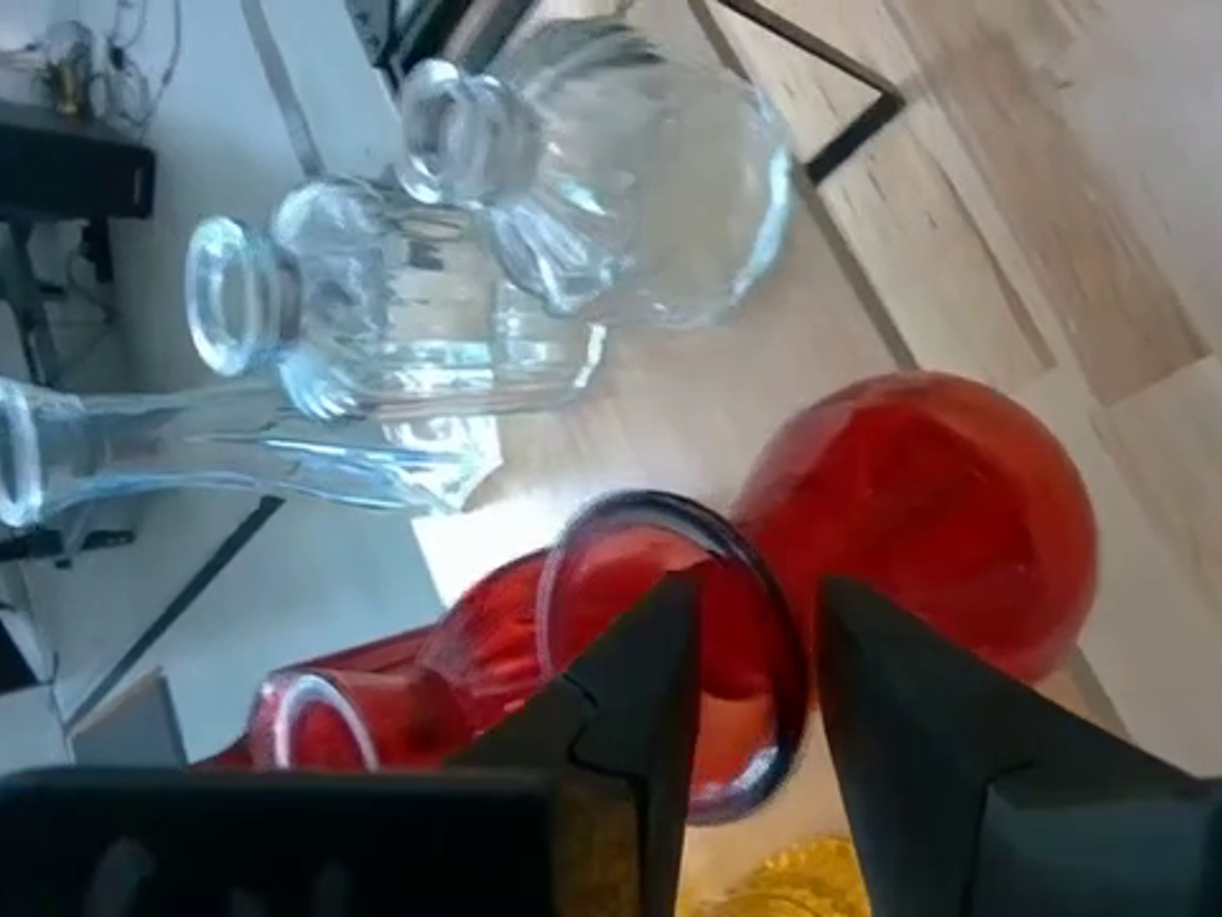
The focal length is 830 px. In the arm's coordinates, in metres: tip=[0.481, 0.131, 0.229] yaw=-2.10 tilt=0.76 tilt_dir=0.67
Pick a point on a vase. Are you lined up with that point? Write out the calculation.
Vase: at (72, 449)
Spot straight below the gripper: (1174, 473)
Gap right in the picture ≈ -0.184 m
Gap up in the picture ≈ 0.016 m
Picture right, in the arm's axes = (cos(yaw), sin(yaw)) = (cos(-2.10), sin(-2.10)) = (-0.505, -0.863)
Picture up, in the arm's axes = (-sin(yaw), cos(yaw)) = (0.863, -0.505)
Move = gap right * picture right + gap up * picture up = -0.184 * (-0.505, -0.863) + 0.016 * (0.863, -0.505) = (0.107, 0.151) m
Goal = tip + move = (0.481, 0.131) + (0.107, 0.151) = (0.588, 0.282) m
Distance to move = sqrt(0.107^2 + 0.151^2) = 0.185 m
Lined up (within 0.02 m)? 0.185 >= 0.02, so no
